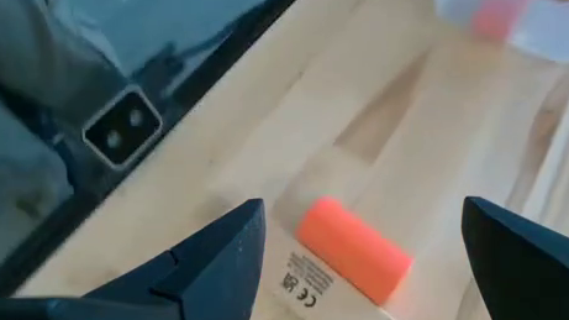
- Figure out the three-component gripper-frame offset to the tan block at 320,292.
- 1 inch to the left, 4 inches down, 3 inches forward
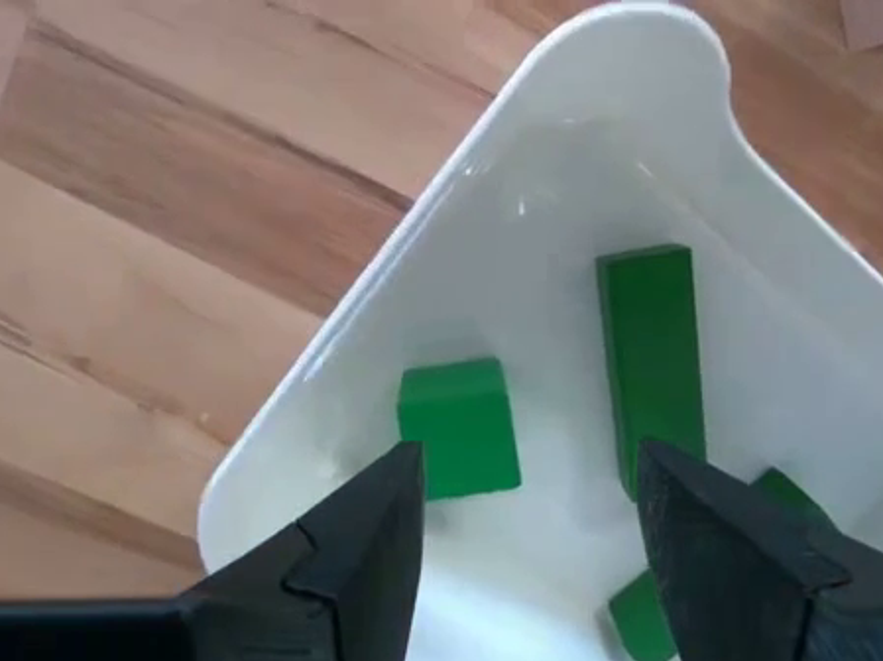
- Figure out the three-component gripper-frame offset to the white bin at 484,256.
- 0 inches to the left, 1 inch up, 4 inches forward
